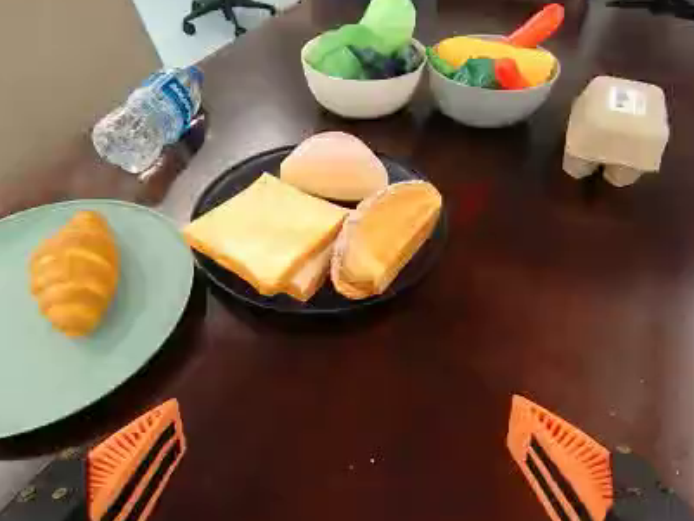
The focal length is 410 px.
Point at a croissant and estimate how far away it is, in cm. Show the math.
Position in the image: (73, 267)
Edge pixels: (42, 312), (113, 241)
Size in the image = sqrt((113 - 42)**2 + (312 - 241)**2) = 100 px
True size ~ 8.4 cm
Distance = focal length * true size / size in the image = 410 * 8.4 / 100 = 34.4 cm
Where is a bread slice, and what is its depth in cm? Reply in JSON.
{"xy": [272, 225], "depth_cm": 37.5}
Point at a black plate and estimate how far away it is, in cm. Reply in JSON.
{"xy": [246, 295], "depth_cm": 35.9}
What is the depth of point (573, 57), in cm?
67.7
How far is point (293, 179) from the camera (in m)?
0.432
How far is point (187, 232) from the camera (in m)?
0.372
